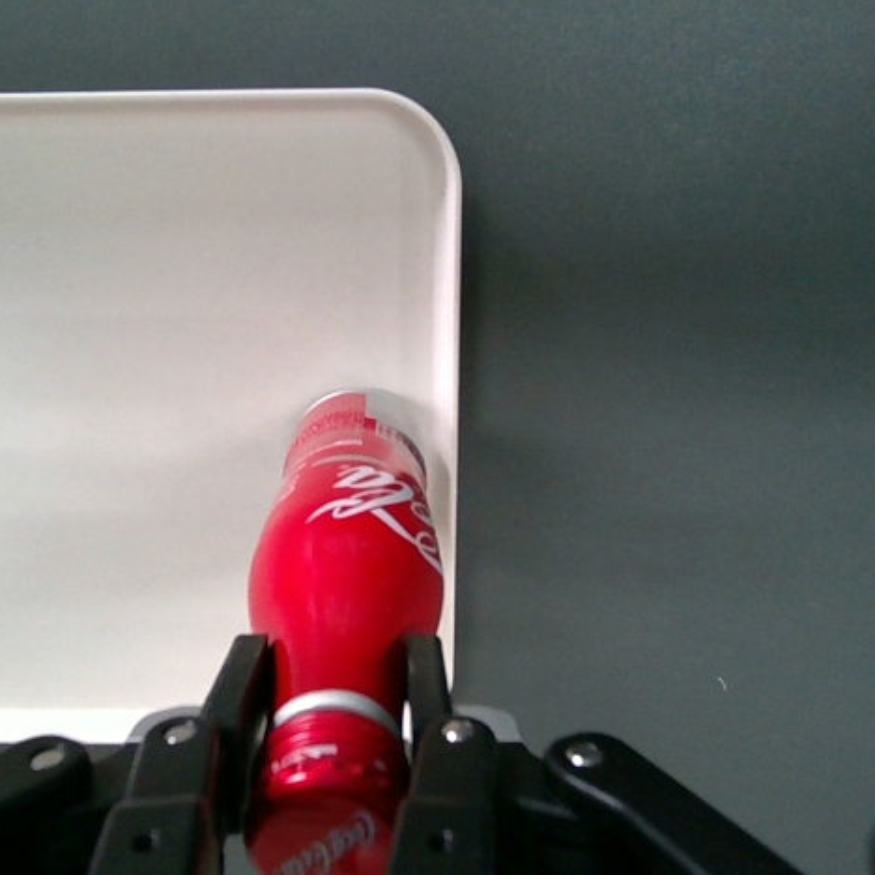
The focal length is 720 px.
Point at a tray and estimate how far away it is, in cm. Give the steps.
Location: (58, 315)
Opposite edges: (113, 94), (113, 741)
Size in the image = 741 − 94 = 647 px
Physical size ≈ 27.6 cm
Depth = focal length × physical size ÷ size in the image = 720 × 27.6 ÷ 647 = 30.7 cm
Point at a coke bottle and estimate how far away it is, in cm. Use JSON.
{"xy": [346, 580], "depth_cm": 15.8}
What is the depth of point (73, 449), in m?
0.299
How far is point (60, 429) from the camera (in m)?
0.297
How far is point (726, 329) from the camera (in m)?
0.291
